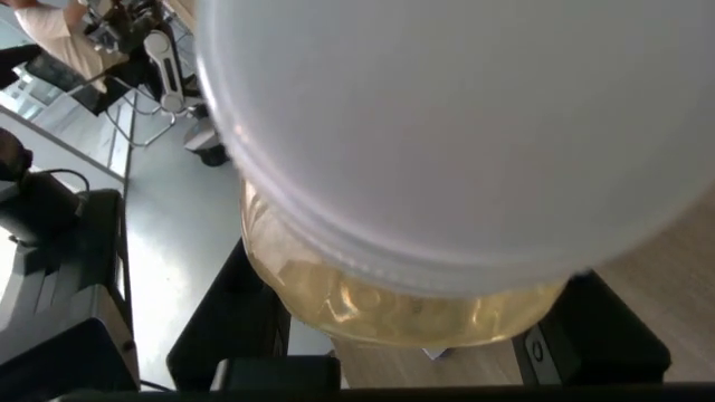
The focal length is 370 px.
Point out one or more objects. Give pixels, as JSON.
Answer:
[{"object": "cap", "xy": [447, 123]}, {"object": "yellow liquid", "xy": [413, 306]}]

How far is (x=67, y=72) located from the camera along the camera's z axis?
2222 millimetres
